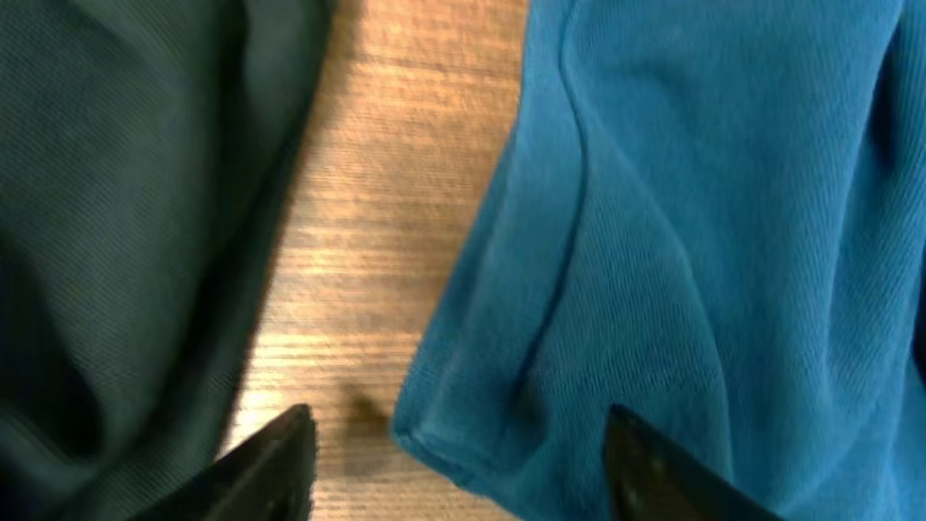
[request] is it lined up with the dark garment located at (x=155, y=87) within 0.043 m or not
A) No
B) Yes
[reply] A) No
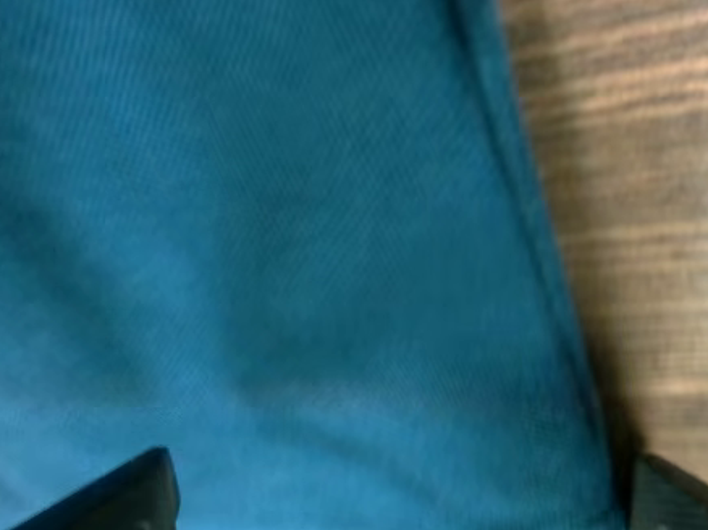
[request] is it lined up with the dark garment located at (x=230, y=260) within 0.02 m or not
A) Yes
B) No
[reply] B) No
